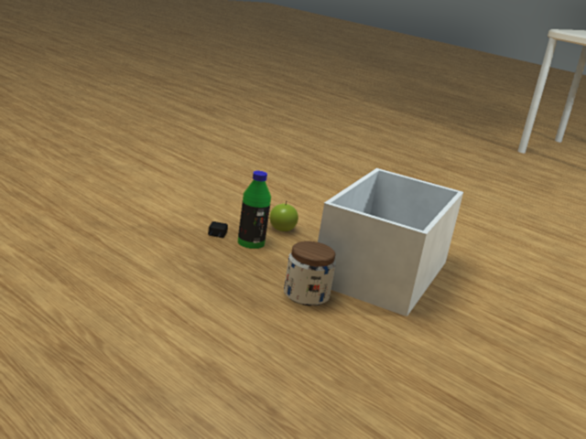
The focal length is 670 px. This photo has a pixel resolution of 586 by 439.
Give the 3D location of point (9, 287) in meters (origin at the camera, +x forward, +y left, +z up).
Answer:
(1.145, 0.484, -0.116)

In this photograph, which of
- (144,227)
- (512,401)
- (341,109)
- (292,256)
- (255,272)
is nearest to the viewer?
(512,401)

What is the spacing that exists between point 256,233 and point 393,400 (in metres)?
0.526

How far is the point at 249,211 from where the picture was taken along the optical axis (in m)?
1.398

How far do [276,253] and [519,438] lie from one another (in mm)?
631

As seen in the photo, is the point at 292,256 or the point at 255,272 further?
the point at 255,272

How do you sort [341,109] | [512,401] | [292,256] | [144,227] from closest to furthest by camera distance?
1. [512,401]
2. [292,256]
3. [144,227]
4. [341,109]

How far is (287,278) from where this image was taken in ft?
4.058

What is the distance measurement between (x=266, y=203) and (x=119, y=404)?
0.594m

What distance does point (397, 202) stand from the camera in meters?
1.507

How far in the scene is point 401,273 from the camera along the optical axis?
4.037 feet

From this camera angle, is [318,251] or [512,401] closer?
[512,401]

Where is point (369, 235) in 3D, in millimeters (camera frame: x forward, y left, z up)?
(1237, -141, -30)

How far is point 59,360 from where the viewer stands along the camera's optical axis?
38.54 inches

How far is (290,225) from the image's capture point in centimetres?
151.2

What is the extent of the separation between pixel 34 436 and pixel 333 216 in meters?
0.645

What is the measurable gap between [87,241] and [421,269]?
0.662m

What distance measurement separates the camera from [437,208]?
1471mm

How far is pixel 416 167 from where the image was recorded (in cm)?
217.9

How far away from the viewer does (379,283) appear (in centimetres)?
125.7

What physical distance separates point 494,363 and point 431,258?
0.253 m

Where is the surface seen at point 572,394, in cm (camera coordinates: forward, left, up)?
(108.9, -45.5, -28.5)
